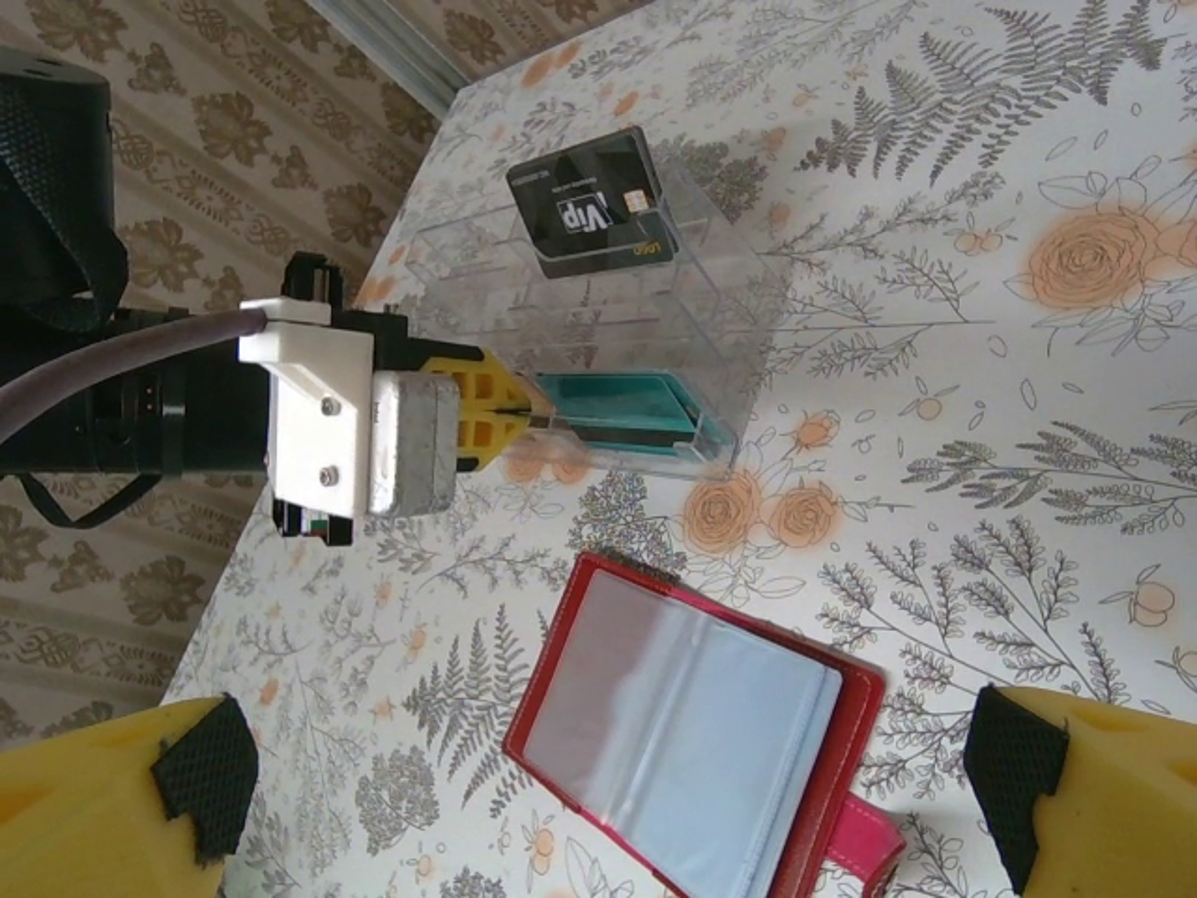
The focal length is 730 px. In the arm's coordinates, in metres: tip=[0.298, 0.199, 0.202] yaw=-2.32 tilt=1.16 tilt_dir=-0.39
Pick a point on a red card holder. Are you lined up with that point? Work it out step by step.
Red card holder: at (842, 827)
Where the gripper would land if lowered straight down: (1011, 840)
Error right in the picture ~ -0.050 m
Error up in the picture ~ 0.008 m
Picture right, in the arm's axes = (cos(yaw), sin(yaw)) = (cos(-2.32), sin(-2.32)) = (-0.681, -0.732)
Picture up, in the arm's axes = (-sin(yaw), cos(yaw)) = (0.732, -0.681)
Move = error right * picture right + error up * picture up = -0.050 * (-0.681, -0.732) + 0.008 * (0.732, -0.681) = (0.040, 0.031) m
New position = tip + move = (0.298, 0.199) + (0.040, 0.031) = (0.338, 0.230) m
Distance to move = sqrt(0.040**2 + 0.031**2) = 0.051 m
Lined up (within 0.02 m)? 0.051 >= 0.02, so no
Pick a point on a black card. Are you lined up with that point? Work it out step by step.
Black card: at (584, 197)
Where the gripper would land if lowered straight down: (1011, 840)
Error right in the picture ~ -0.074 m
Error up in the picture ~ 0.254 m
Picture right, in the arm's axes = (cos(yaw), sin(yaw)) = (cos(-2.32), sin(-2.32)) = (-0.681, -0.732)
Picture up, in the arm's axes = (-sin(yaw), cos(yaw)) = (0.732, -0.681)
Move = error right * picture right + error up * picture up = -0.074 * (-0.681, -0.732) + 0.254 * (0.732, -0.681) = (0.236, -0.119) m
New position = tip + move = (0.298, 0.199) + (0.236, -0.119) = (0.534, 0.080) m
Distance to move = sqrt(0.236**2 + (-0.119)**2) = 0.264 m
Lined up (within 0.02 m)? 0.264 >= 0.02, so no
